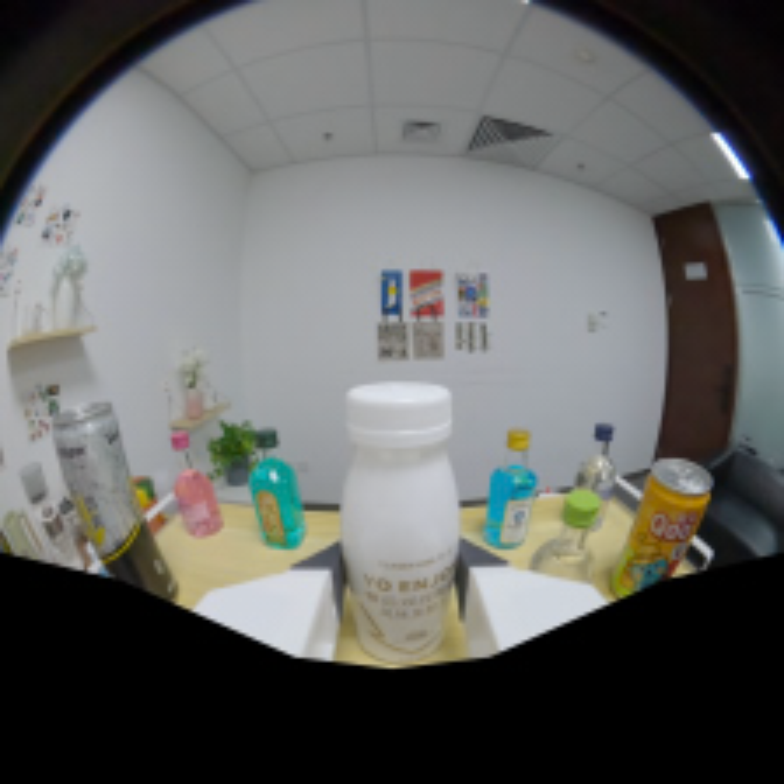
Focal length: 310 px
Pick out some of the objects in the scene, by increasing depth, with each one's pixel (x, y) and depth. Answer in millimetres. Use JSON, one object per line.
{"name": "clear bottle green cap", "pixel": [582, 505], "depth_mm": 111}
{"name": "blue glass bottle", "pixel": [512, 488], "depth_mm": 211}
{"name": "clear bottle dark cap", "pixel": [603, 432], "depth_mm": 211}
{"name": "blue glass bottle", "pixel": [278, 505], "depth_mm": 214}
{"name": "pink glass bottle", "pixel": [197, 498], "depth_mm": 219}
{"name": "green potted plant", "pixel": [232, 453], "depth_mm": 1256}

